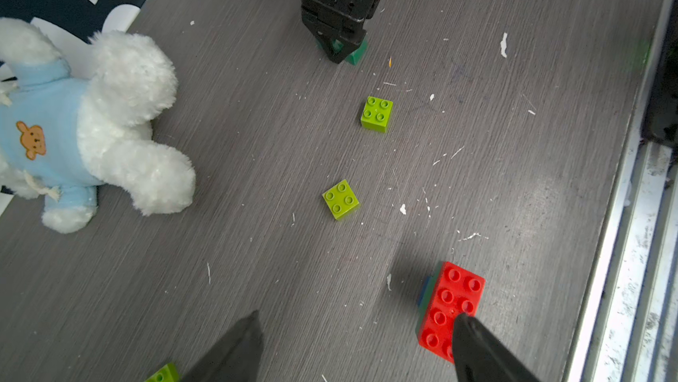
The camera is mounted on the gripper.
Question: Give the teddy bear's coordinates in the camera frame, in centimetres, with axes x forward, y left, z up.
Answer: (29.3, 32.6, 4.9)

